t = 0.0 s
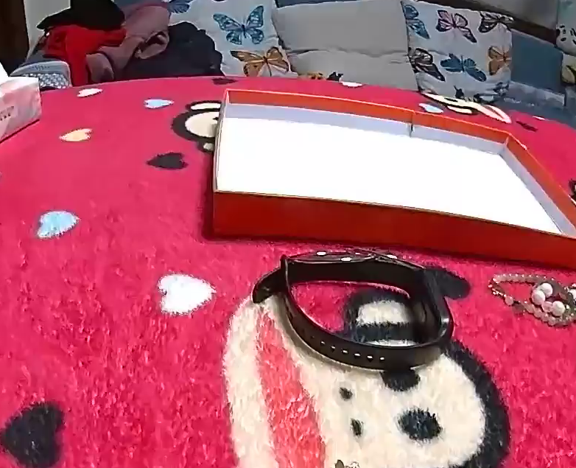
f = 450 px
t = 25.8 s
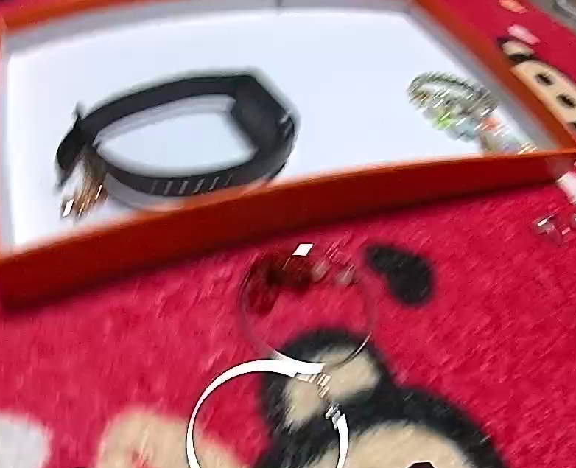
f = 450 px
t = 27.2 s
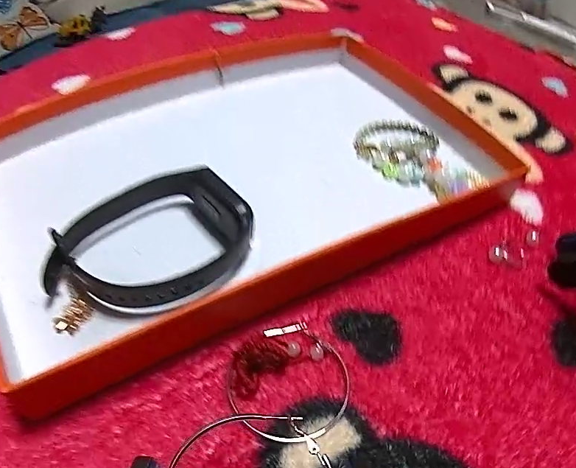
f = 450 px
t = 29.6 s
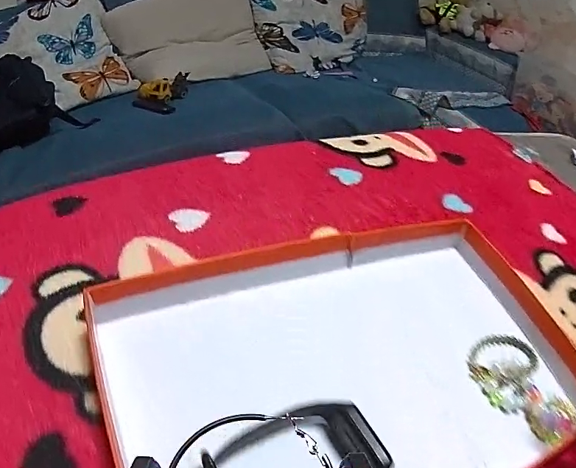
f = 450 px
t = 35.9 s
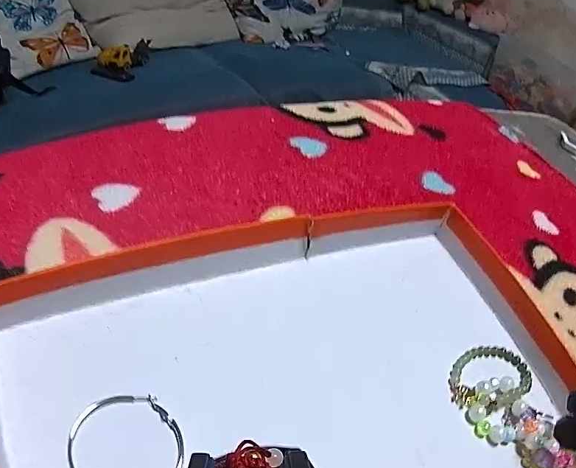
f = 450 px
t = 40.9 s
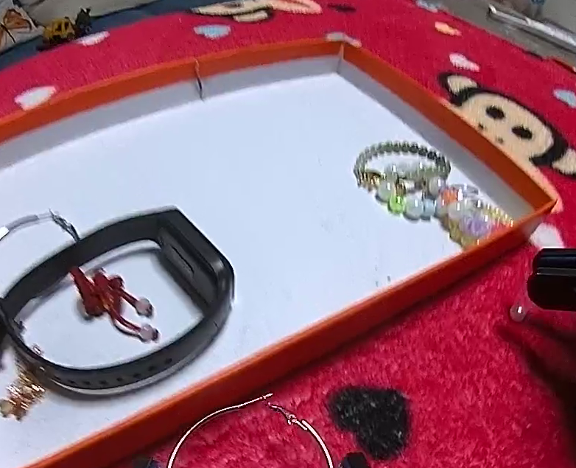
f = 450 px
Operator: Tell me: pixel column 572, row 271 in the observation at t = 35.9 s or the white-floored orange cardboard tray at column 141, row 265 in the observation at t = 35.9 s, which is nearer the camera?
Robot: The white-floored orange cardboard tray at column 141, row 265 in the observation at t = 35.9 s
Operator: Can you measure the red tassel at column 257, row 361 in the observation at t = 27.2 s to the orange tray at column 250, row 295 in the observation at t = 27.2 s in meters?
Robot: 0.028 metres
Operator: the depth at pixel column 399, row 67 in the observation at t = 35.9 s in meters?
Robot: 1.590 metres
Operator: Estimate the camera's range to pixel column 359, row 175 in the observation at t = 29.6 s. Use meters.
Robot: 0.446 metres
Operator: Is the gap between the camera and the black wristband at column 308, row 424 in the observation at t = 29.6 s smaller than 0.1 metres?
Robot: No
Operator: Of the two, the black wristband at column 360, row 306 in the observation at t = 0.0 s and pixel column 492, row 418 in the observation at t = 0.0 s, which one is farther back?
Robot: The black wristband at column 360, row 306 in the observation at t = 0.0 s
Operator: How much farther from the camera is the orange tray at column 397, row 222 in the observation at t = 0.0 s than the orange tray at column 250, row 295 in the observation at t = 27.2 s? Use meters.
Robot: 0.104 metres
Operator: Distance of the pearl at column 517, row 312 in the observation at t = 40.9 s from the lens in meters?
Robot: 0.192 metres
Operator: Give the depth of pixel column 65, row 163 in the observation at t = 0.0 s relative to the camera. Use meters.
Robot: 0.354 metres
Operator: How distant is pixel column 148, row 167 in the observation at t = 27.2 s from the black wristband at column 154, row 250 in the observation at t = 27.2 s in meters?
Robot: 0.066 metres
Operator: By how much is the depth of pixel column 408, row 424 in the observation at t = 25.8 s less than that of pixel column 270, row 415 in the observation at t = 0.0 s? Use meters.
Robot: 0.040 metres
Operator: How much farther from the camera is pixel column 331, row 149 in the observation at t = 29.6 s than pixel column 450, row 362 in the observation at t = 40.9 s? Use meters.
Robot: 0.310 metres
